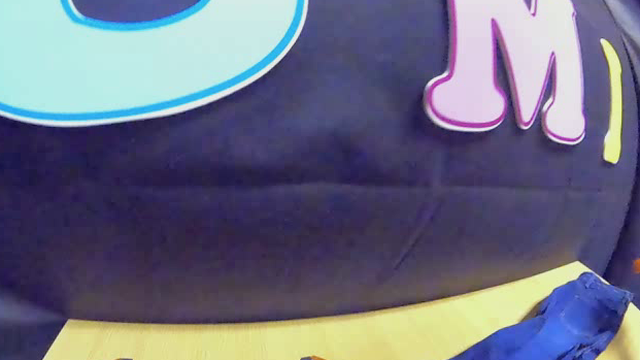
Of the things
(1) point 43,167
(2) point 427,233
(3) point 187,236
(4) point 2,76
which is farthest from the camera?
(2) point 427,233

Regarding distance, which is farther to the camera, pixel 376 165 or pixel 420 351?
pixel 420 351

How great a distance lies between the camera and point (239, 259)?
1.113 feet

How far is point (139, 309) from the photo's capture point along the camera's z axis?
364mm

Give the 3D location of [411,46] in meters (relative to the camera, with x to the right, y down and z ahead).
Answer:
(0.091, -0.134, 0.269)

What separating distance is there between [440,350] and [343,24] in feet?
1.637

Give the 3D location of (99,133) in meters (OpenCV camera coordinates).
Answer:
(-0.166, -0.046, 0.212)

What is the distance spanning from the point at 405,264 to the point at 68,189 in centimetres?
40.7

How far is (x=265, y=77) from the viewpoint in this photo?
9.28 inches

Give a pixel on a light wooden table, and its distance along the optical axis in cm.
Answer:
(219, 351), 40.4 cm

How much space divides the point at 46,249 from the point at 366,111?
0.362m

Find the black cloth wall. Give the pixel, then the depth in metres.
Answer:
(178, 232), 0.295 metres

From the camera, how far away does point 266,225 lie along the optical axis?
31.7cm

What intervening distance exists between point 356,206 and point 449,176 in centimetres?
11.6

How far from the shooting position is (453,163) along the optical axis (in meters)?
0.340

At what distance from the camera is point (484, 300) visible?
55.1 centimetres

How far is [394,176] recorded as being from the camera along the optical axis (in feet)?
1.065

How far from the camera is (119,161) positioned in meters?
0.230

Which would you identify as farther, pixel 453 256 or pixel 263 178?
pixel 453 256
